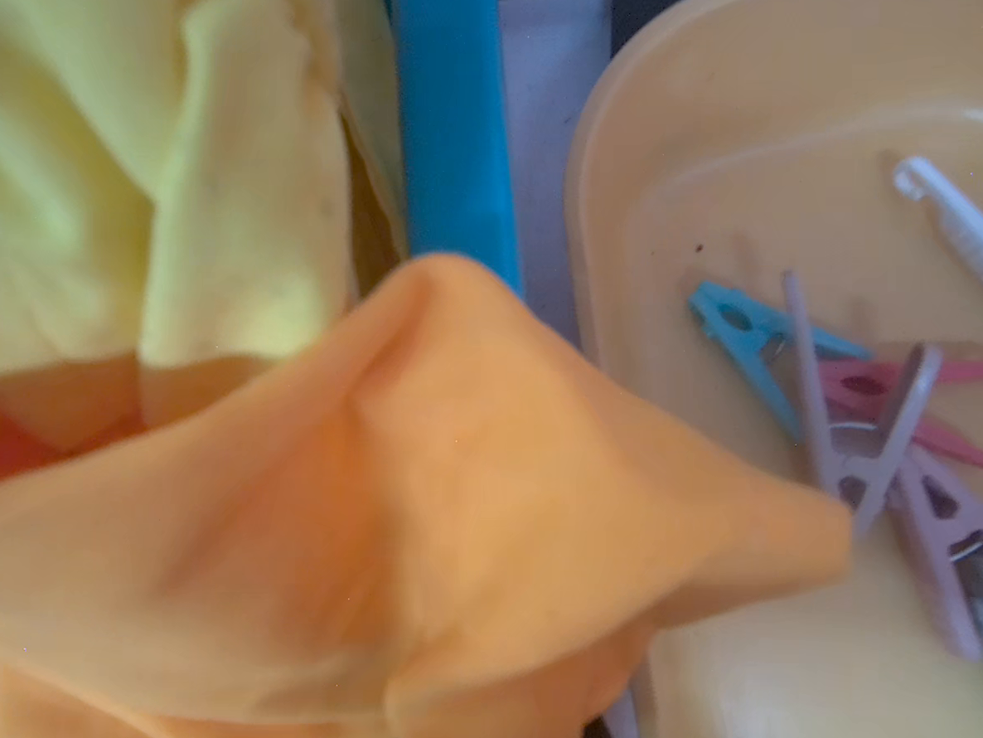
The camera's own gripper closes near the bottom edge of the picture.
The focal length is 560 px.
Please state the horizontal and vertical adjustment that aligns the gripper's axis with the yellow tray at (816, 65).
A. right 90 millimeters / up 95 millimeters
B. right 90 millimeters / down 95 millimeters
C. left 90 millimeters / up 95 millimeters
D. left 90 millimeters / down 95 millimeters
A

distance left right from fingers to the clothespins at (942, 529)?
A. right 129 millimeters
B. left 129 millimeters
A

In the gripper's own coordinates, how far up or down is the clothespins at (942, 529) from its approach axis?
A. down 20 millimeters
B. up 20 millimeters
A

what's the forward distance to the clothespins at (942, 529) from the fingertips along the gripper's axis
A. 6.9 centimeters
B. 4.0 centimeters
A

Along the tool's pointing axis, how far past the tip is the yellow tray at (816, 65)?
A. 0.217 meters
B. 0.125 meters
B

